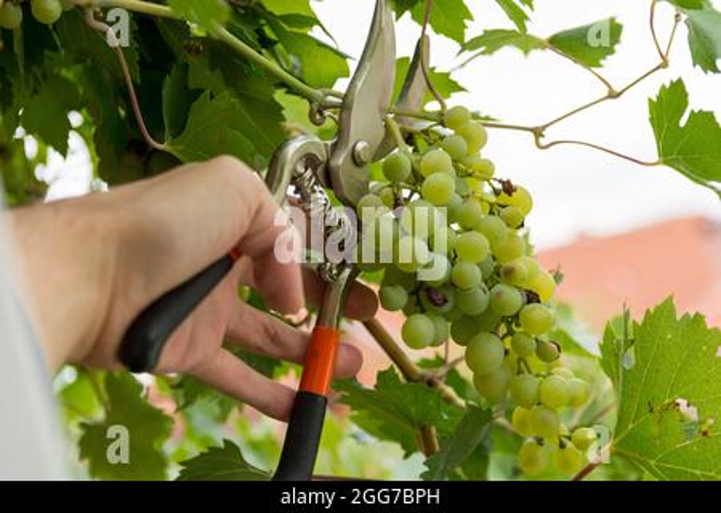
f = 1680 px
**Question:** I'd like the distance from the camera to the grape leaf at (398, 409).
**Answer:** Depth: 79.8 cm.

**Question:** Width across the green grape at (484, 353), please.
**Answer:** I'd put it at 1.6 cm.

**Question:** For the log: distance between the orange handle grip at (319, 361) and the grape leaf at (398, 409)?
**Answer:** Close to 12.9 cm.

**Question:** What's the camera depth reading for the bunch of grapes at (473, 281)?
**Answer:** 67.6 cm.

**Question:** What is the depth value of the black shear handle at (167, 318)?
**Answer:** It's about 57.6 cm away.

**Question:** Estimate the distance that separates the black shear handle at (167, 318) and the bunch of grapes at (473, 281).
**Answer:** Around 15.0 cm, point to point.

